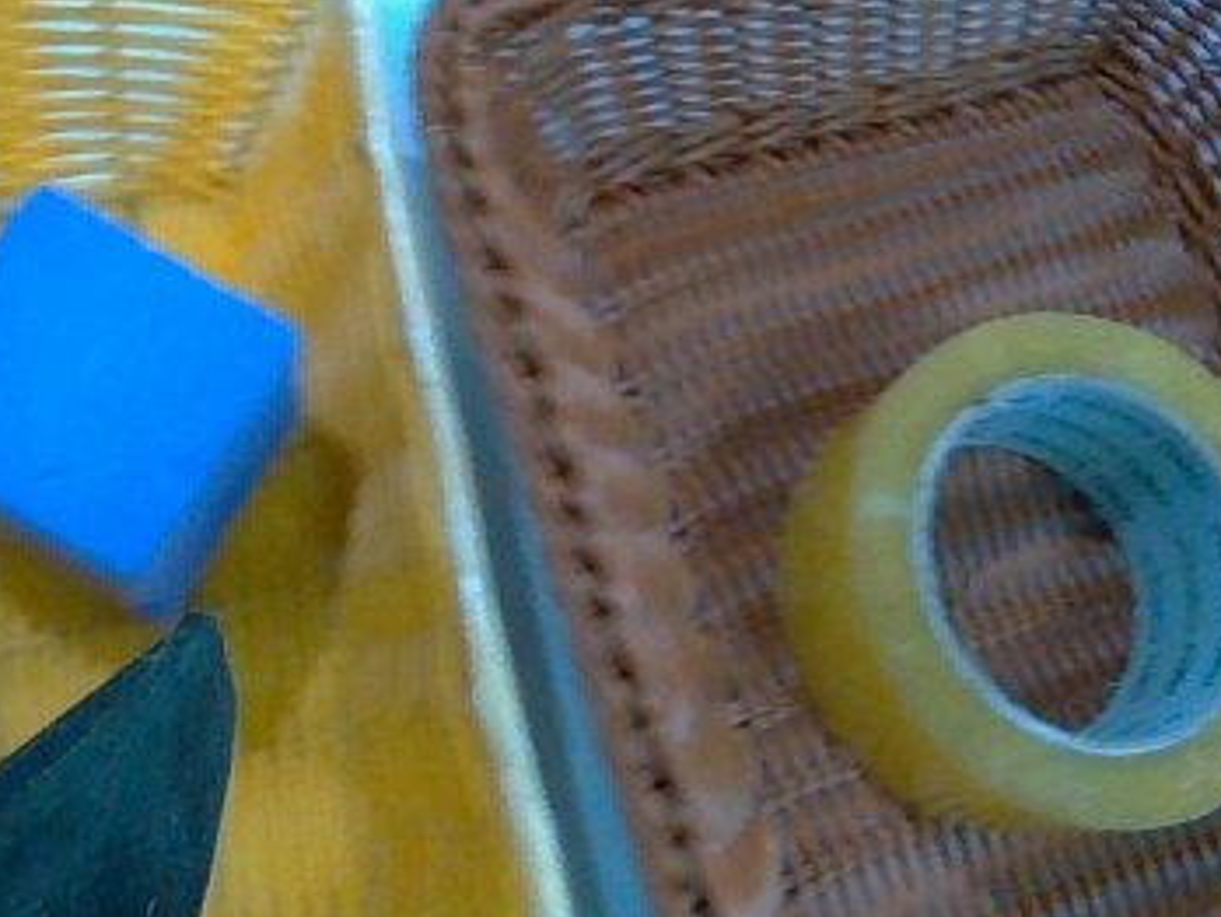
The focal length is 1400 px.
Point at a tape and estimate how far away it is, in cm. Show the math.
Location: (1086, 397)
Opposite edges: (1054, 316), (1054, 824)
Size in pixels = 824 - 316 = 508 px
Actual size ≈ 10.8 cm
Distance = focal length × actual size / size in pixels = 1400 × 10.8 / 508 = 29.8 cm
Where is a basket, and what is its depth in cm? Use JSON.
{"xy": [750, 152], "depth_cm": 36.9}
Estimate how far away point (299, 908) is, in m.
0.287
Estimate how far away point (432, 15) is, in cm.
30.1
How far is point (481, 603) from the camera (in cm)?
26.5
